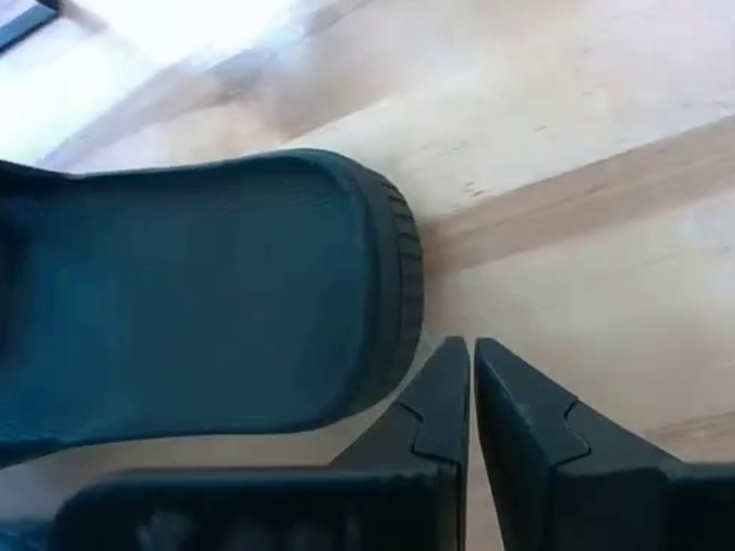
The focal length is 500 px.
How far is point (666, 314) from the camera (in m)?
0.133
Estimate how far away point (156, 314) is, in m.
0.167
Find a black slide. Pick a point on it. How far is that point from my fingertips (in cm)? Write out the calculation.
Where the fingertips would meet: at (484, 360), depth ≈ 10.9 cm
Black slide: at (186, 300), depth ≈ 16.3 cm
Forward = object depth - fingertip depth = 16.3 - 10.9 = 5.4 cm
Right of the fingertips ≈ -9.2 cm
Down from the fingertips ≈ -1.0 cm
Distance = √(forward² + right² + down²) = √(5.4² + (-9.2)² + (-1.0)²) = 10.7 cm
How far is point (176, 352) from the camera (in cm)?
16.3
